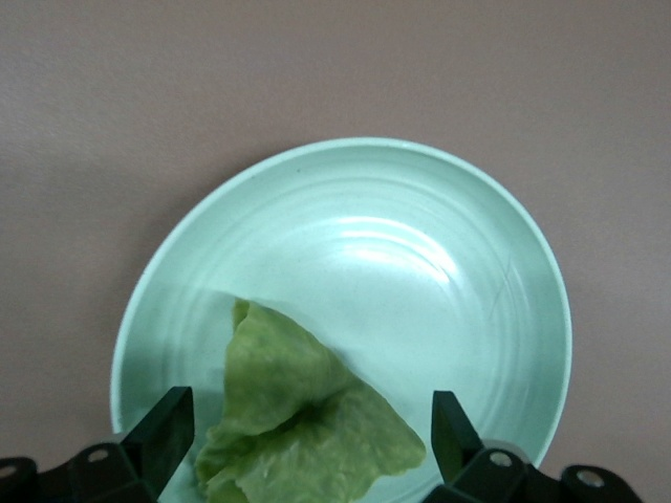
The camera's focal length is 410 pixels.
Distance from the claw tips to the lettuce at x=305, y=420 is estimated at 7 mm.
